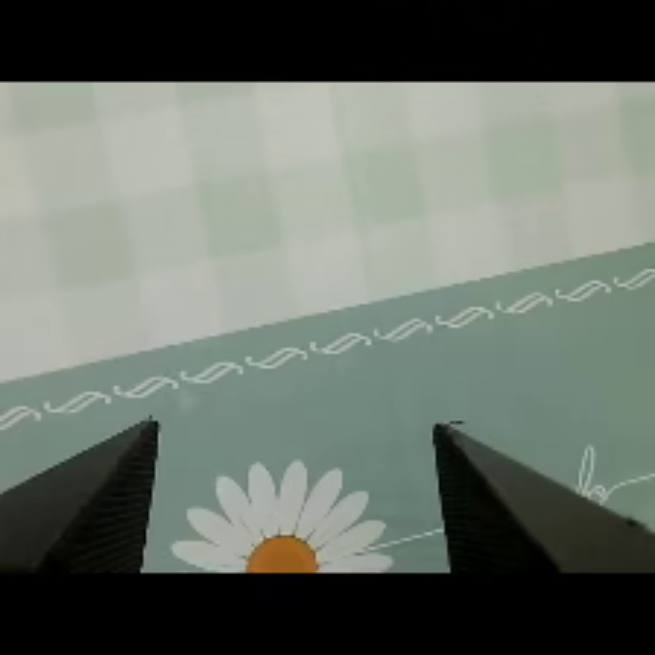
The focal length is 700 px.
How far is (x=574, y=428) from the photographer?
392mm

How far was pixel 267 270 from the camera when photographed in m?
0.364

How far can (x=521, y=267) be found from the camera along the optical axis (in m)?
0.383

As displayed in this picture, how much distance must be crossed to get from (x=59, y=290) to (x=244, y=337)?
0.095 m

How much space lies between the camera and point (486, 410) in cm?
38.5

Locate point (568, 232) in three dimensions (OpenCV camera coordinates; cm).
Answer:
(14.5, -5.9, 38.6)

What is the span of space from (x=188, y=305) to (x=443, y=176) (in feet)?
0.494

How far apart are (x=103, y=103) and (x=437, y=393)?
22.7 centimetres

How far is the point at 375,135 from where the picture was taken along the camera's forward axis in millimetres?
368

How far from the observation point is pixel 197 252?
1.177ft

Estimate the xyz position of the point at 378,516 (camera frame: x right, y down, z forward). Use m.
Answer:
(0.040, 0.096, 0.379)

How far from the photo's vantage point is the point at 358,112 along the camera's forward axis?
366 millimetres

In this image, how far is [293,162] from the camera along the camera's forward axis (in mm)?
363

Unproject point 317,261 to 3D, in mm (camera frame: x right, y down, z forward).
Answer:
(6, -40, 367)

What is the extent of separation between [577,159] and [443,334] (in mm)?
122

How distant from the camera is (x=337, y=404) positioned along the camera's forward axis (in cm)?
37.3

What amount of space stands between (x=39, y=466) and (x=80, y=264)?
0.104m

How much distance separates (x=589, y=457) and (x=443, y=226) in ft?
0.507
